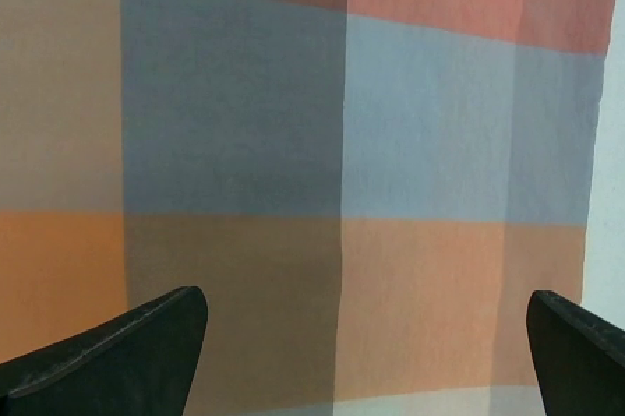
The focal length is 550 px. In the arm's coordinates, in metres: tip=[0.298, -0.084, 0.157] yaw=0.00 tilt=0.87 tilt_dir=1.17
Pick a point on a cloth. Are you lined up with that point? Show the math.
Cloth: pixel (313, 109)
Spot straight below the gripper: (262, 246)
Error right in the image ≈ 0.026 m
Error up in the image ≈ 0.068 m
Image right, in the arm's axes = (cos(yaw), sin(yaw)) = (cos(0.00), sin(0.00)) = (1.000, 0.000)
Image up, in the arm's axes = (-sin(yaw), cos(yaw)) = (0.000, 1.000)
Move = error right × image right + error up × image up = 0.026 × (1.000, 0.000) + 0.068 × (0.000, 1.000) = (0.026, 0.068) m
Target = tip + move = (0.298, -0.084) + (0.026, 0.068) = (0.324, -0.016) m
Distance to move = √(0.026² + 0.068²) = 0.073 m
Lined up (within 0.02 m)? 0.073 ≥ 0.02, so no
